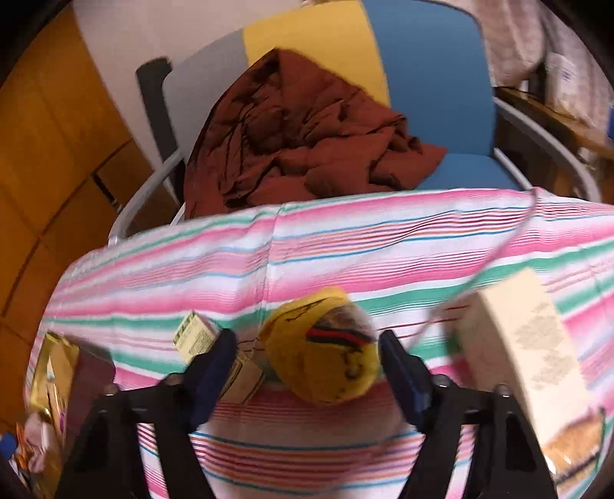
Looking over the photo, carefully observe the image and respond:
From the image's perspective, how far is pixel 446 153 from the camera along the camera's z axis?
0.56m

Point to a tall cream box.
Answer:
(526, 338)

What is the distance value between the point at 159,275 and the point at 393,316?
0.27 meters

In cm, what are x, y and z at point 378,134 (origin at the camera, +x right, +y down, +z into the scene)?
(14.9, -27.2, 40.8)

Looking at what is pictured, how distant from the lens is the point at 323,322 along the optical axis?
0.12 m

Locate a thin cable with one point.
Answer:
[499, 250]

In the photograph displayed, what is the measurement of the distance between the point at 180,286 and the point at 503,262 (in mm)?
310

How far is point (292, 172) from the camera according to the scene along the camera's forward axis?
0.51m

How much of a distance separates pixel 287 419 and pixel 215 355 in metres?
0.08

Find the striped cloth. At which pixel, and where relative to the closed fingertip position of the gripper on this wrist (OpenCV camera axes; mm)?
(345, 246), offset (34, -56, 73)

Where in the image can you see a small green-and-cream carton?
(196, 334)

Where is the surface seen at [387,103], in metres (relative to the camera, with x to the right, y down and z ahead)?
(0.233, -0.473, 0.523)

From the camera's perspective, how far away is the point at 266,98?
20.52 inches

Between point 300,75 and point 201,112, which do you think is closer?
point 300,75

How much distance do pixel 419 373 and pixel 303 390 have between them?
0.218 feet

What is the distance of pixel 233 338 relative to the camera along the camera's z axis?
10.3 centimetres

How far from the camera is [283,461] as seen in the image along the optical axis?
0.11 meters

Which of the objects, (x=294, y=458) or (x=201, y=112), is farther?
(x=201, y=112)

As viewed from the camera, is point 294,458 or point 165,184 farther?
point 165,184

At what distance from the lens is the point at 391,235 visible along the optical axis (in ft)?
0.64

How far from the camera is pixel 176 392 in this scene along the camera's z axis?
0.214 feet
